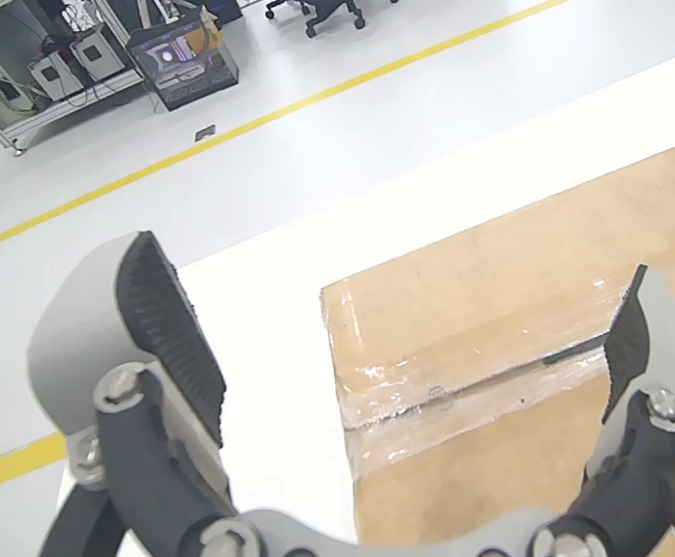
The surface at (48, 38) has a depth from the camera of 302 centimeters.
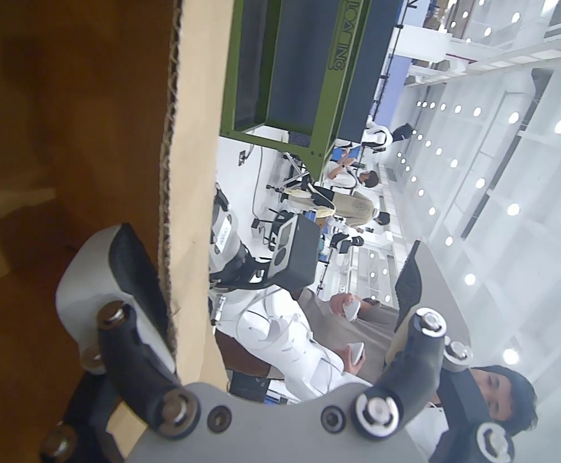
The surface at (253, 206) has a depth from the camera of 282 centimeters.
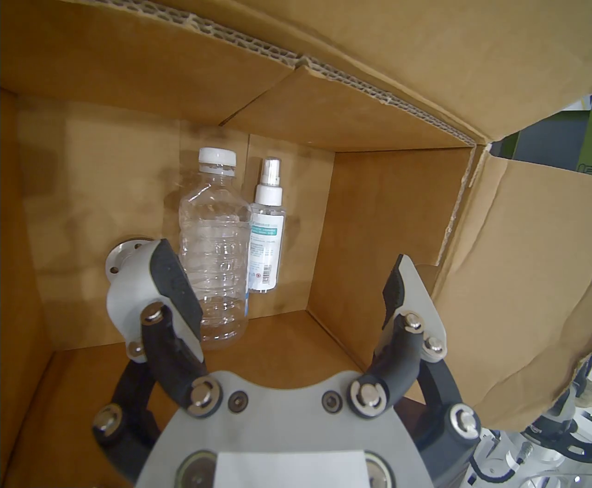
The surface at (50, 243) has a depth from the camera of 16 centimeters.
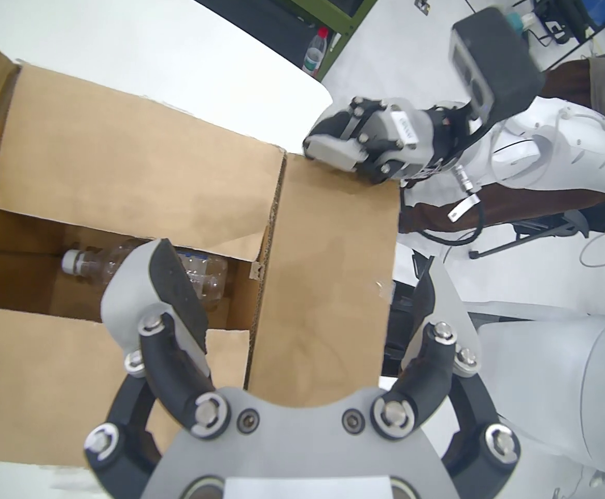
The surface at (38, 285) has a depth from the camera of 26 centimeters.
